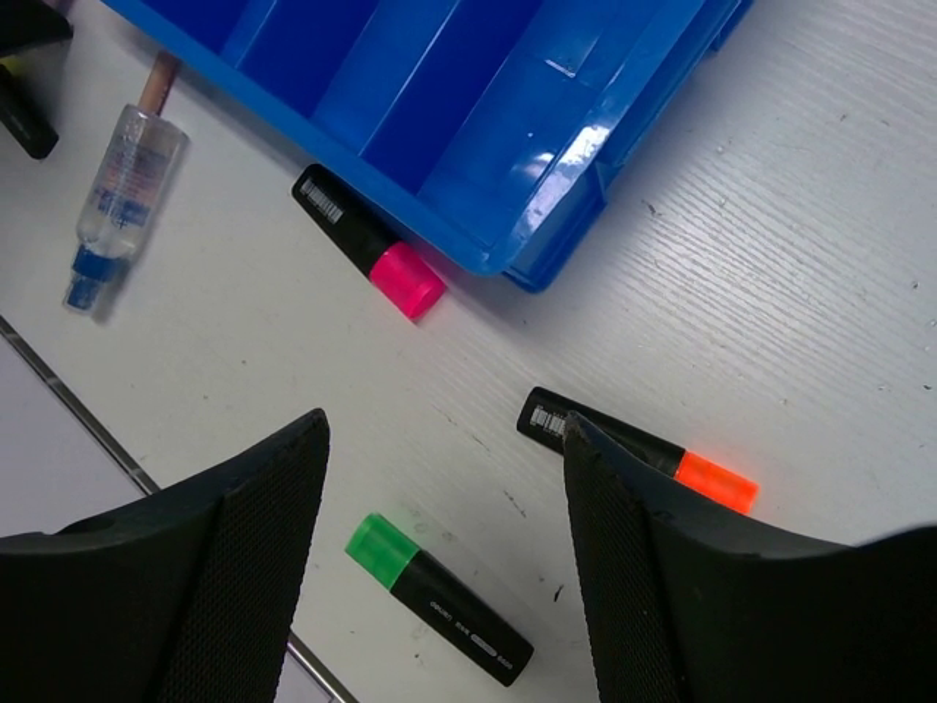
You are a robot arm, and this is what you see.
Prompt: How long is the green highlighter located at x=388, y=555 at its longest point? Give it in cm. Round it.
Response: 10

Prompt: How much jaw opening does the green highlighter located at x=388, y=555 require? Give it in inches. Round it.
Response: 1

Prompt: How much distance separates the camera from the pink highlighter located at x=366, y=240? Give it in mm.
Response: 295

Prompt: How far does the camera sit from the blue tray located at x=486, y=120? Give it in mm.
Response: 286

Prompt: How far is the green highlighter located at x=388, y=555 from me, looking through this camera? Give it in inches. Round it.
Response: 11

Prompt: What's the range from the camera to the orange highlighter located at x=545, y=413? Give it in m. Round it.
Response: 0.27

